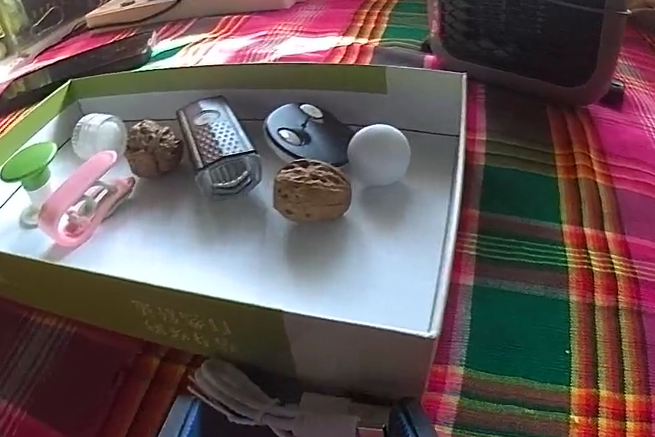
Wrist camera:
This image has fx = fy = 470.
Operator: Would the walnut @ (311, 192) need a longer hook than the black phone to pull it in to the camera?
Robot: No
Operator: After rotating the image 360 degrees, does the black phone appear to the left of the walnut?
Robot: Yes
Operator: Pushing the walnut in a straight line until it touches the black phone: which way does the walnut travel in the camera's view, left or right?
Robot: Left
Operator: Ranking the objects by how close they appear to the image's bottom edge, closest first, does the walnut rank above the black phone?
Robot: Yes
Operator: If the photo is revealed on screen with an upward wipe, which of the black phone or the walnut shows up first?
Robot: The walnut
